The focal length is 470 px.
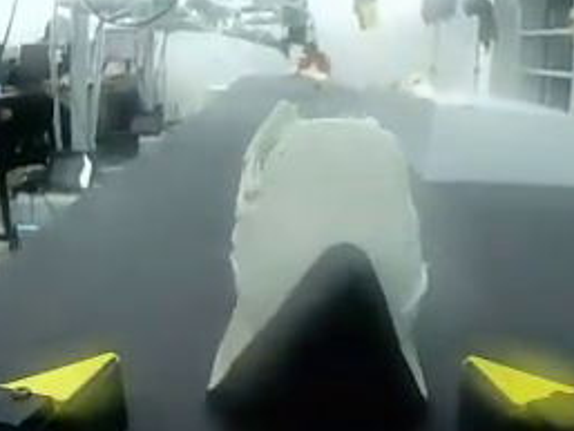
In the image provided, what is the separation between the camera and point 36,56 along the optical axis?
224.1 centimetres

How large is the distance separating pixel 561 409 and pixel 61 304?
263mm

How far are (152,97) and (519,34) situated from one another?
152.23 inches

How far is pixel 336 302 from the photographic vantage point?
0.156 metres

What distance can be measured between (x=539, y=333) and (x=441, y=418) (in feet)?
0.336

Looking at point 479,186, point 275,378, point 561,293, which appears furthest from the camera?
point 479,186

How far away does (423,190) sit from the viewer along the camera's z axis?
52.8 cm

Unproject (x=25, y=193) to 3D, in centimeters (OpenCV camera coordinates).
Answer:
(-118.4, -9.0, 190.6)

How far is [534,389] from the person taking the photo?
81 millimetres

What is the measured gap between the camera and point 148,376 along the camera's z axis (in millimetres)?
203

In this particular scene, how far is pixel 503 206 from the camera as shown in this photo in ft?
1.578

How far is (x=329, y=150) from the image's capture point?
0.498ft

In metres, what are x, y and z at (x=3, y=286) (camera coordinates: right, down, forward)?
(-0.186, 0.049, 0.268)

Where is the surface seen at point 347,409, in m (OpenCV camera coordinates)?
(0.024, 0.079, 0.178)

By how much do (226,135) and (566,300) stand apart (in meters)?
0.684

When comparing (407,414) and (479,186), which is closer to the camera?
(407,414)

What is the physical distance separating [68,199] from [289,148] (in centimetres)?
198.6

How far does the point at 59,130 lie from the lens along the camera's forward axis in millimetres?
2097

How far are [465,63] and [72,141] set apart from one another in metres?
4.022

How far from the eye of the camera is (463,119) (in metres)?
0.550

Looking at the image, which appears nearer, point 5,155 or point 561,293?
point 561,293

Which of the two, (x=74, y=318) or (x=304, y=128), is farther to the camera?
(x=74, y=318)

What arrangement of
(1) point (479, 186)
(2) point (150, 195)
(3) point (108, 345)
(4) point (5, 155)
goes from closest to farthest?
(3) point (108, 345) → (2) point (150, 195) → (1) point (479, 186) → (4) point (5, 155)
